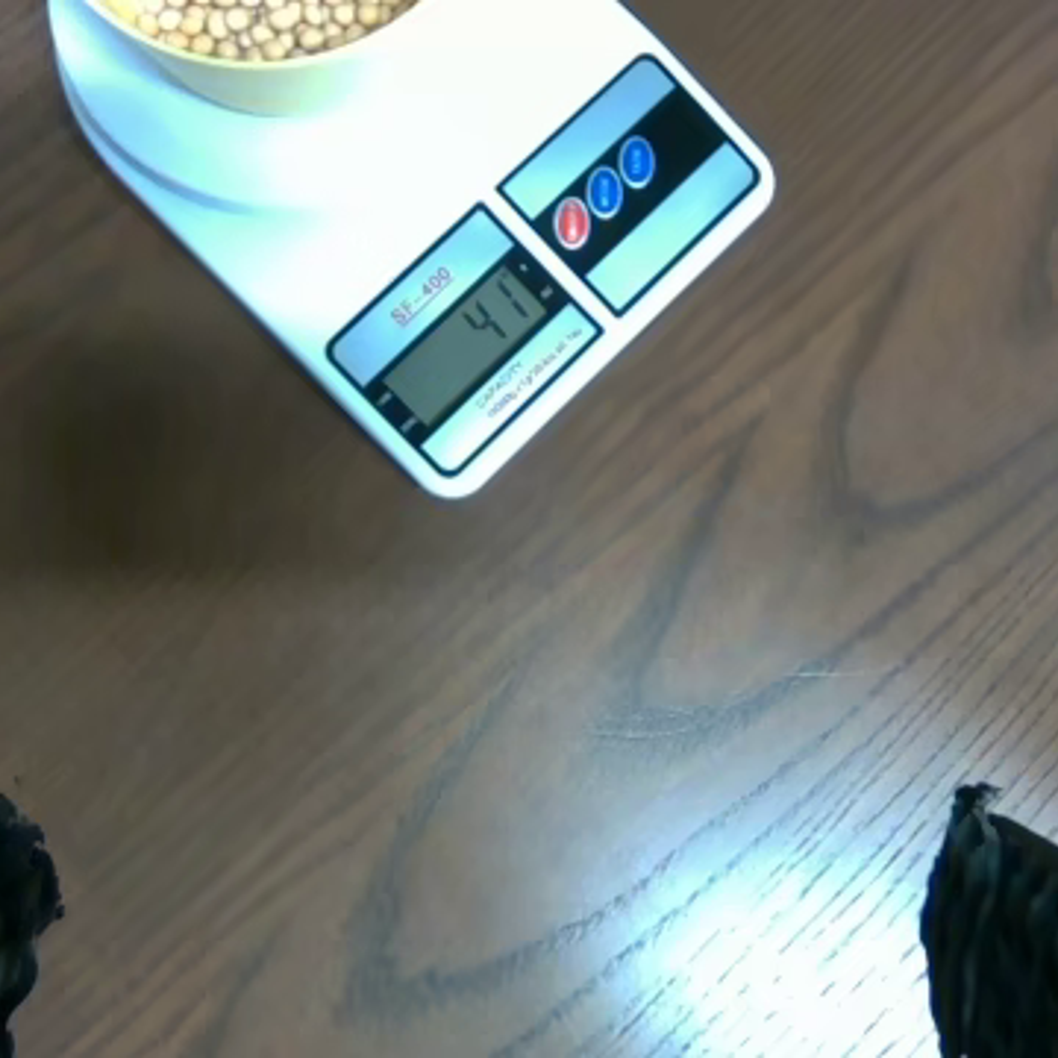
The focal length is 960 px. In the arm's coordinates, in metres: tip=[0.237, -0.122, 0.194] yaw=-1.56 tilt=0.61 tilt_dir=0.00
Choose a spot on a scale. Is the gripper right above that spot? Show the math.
Scale: pixel (465, 224)
Where the gripper would land: (481, 738)
Error right in the image ≈ -0.007 m
Error up in the image ≈ 0.156 m
Image right, in the arm's axes = (cos(yaw), sin(yaw)) = (cos(-1.56), sin(-1.56)) = (0.011, -1.000)
Image up, in the arm's axes = (-sin(yaw), cos(yaw)) = (1.000, 0.011)
Move = error right · image right + error up · image up = -0.007 · (0.011, -1.000) + 0.156 · (1.000, 0.011) = (0.156, 0.009) m
New position = tip + move = (0.237, -0.122) + (0.156, 0.009) = (0.393, -0.113) m
Length of the move = √(0.156² + 0.009²) = 0.156 m
Lined up (within 0.02 m)? 0.156 ≥ 0.02, so no
